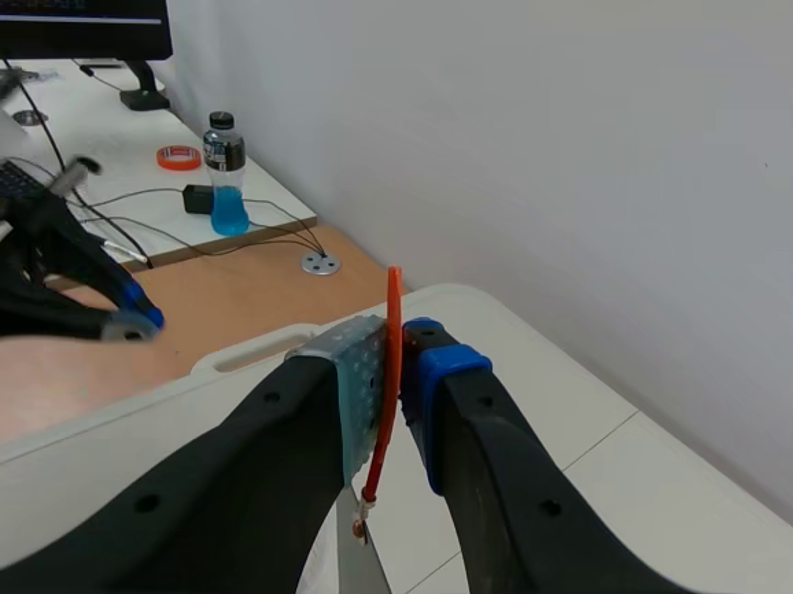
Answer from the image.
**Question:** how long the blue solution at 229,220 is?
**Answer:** about 9.0 cm

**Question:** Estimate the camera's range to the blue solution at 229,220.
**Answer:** about 101.4 cm

